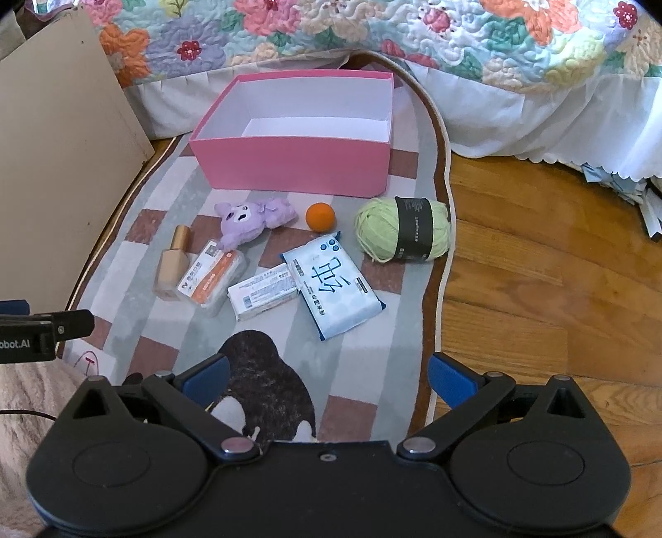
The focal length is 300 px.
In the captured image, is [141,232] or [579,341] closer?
[579,341]

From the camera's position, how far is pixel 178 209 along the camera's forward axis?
17.54 inches

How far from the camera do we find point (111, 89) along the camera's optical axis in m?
0.355

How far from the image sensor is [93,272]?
1.334 feet

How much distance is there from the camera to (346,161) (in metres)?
0.364

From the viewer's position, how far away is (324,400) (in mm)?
312

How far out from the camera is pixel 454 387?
103 mm

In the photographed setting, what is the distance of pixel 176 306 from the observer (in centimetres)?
37.1

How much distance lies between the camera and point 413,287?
36.5 cm

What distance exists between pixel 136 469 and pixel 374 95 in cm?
55.0

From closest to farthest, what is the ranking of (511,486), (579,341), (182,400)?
(511,486)
(182,400)
(579,341)

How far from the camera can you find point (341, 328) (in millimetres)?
338

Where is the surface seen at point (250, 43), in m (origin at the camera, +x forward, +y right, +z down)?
(0.433, -0.144, -0.455)

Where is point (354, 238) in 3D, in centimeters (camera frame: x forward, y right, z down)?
(40.0, 3.5, -6.2)

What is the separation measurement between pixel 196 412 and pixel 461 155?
0.546 metres

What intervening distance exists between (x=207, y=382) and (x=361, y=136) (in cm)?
47.4

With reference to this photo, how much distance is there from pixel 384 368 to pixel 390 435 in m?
0.074

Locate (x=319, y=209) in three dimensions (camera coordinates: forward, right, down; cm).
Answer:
(37.5, -1.0, -9.5)

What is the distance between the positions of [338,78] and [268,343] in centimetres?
42.6

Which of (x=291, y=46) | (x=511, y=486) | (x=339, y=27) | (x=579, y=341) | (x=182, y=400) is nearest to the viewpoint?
(x=511, y=486)

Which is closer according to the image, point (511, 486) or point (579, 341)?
point (511, 486)

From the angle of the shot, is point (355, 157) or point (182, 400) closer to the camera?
point (182, 400)

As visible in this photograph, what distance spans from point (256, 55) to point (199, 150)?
0.860 ft
